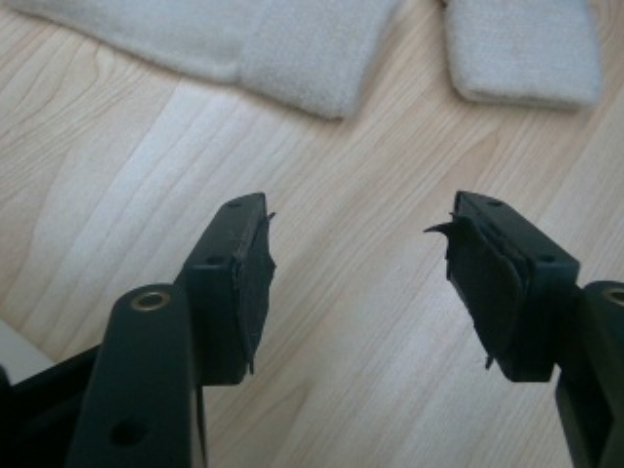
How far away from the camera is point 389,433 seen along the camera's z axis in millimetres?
159

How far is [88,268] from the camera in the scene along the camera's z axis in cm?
16.6

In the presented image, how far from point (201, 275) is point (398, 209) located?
122 millimetres

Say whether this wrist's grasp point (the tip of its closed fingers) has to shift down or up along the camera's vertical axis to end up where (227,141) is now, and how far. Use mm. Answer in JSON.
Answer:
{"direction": "up", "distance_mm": 35}

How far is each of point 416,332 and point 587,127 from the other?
0.450ft

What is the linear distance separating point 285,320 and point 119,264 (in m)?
0.068

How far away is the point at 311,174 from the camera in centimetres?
18.4

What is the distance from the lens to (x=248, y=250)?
3.40 inches

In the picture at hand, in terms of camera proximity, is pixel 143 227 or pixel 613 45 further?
pixel 613 45

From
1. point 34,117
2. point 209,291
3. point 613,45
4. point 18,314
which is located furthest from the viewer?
point 613,45

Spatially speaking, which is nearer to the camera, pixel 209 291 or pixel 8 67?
pixel 209 291

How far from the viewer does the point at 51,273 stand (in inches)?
6.47

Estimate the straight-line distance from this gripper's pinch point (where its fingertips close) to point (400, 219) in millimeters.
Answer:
81

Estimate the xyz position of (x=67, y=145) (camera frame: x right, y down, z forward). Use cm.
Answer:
(-10.1, -3.7, 17.8)

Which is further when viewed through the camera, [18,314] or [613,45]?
[613,45]

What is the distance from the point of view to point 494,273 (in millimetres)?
85

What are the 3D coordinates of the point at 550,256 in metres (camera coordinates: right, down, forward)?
(0.044, 0.004, 0.075)

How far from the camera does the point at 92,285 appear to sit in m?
0.165

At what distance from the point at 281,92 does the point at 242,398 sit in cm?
12.6

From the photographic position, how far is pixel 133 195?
17.5 cm

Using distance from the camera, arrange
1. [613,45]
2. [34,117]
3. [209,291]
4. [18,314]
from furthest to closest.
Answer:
[613,45]
[34,117]
[18,314]
[209,291]

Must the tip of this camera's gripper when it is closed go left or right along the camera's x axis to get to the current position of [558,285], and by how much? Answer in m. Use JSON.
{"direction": "right", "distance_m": 0.034}

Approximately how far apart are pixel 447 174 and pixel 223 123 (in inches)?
4.04

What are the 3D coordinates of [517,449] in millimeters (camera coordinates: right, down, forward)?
(81, 85, 161)

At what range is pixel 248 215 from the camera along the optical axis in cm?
9.9

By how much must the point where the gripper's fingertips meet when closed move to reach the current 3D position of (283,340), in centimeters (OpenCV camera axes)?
(-2.1, 4.6, 5.8)

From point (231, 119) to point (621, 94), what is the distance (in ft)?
0.651
